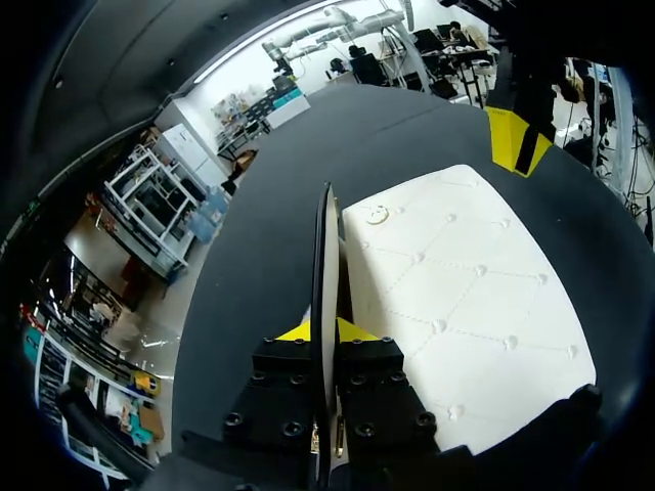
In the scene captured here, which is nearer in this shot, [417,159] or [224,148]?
[417,159]

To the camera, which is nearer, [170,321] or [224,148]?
[170,321]

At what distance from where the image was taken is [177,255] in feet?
9.22

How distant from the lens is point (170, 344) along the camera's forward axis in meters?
1.83

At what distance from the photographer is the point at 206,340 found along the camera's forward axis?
27.5 cm

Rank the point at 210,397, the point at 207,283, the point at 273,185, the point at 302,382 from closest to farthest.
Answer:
1. the point at 302,382
2. the point at 210,397
3. the point at 207,283
4. the point at 273,185

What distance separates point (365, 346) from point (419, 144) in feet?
1.13

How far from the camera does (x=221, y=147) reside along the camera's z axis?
4.82 meters

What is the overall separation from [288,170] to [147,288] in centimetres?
447.6

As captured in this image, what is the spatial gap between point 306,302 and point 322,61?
5.75 meters

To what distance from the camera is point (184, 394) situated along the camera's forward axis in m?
0.22

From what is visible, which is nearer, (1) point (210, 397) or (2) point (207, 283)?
(1) point (210, 397)

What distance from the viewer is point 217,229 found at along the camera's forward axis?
10.238ft

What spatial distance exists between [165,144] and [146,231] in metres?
2.49

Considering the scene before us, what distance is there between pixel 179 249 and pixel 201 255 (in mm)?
750

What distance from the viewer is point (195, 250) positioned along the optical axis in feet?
10.46

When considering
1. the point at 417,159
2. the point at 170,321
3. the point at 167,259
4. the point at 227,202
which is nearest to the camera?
the point at 417,159

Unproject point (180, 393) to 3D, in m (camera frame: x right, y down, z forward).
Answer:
(-0.234, 0.239, 0.223)

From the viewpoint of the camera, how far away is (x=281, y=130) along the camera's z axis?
1.13 meters

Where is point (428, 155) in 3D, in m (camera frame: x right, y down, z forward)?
(0.154, -0.134, 0.285)

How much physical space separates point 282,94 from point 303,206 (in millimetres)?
5089

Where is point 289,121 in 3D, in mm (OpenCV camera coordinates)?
(-254, -815, 1263)

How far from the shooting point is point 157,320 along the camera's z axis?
2433 mm
